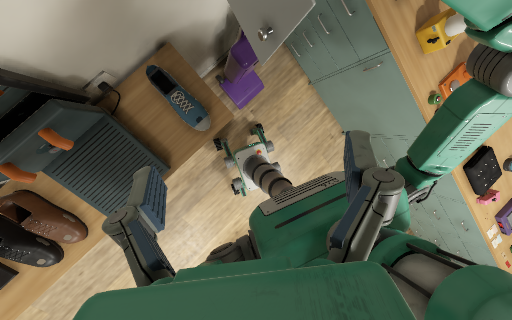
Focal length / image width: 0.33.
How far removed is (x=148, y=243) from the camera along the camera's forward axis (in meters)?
0.072

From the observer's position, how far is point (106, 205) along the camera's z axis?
2.291 ft

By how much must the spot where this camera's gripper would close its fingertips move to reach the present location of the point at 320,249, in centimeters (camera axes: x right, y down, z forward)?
(15.3, 20.4, 29.3)

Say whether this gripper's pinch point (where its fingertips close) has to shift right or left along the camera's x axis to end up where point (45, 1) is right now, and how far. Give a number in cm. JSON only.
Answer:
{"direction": "left", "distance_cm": 36.2}

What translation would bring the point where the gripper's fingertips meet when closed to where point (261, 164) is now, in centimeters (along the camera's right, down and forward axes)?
(3.8, 2.6, 97.6)

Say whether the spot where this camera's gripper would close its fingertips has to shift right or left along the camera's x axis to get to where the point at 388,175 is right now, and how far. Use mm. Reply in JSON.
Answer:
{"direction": "right", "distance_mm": 60}

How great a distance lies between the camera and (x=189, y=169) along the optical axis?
1.619 meters

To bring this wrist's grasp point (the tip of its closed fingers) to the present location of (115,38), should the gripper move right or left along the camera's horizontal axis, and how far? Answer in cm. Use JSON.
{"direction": "left", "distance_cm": 38.1}

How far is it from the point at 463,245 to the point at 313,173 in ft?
4.926

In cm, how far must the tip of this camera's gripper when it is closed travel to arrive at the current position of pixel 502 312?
27.4

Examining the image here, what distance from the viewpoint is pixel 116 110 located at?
686 mm

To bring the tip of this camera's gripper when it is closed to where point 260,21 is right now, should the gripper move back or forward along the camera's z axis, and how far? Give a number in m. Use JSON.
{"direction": "forward", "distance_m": 0.160}

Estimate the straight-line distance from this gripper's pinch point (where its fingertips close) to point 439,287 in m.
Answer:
0.242

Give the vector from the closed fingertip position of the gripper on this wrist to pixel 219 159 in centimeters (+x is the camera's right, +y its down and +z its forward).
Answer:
(-32.8, -0.6, 153.9)

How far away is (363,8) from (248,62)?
618 mm

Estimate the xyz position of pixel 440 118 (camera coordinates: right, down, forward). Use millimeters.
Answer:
(420, -94, 416)

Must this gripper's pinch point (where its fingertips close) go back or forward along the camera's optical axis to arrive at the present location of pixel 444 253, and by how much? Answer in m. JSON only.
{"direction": "forward", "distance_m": 0.129}

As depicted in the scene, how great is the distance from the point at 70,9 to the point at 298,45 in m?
1.431

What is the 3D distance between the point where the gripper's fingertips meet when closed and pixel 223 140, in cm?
146.4

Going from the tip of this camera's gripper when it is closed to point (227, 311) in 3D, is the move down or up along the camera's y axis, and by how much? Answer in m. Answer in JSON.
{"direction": "down", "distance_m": 0.028}
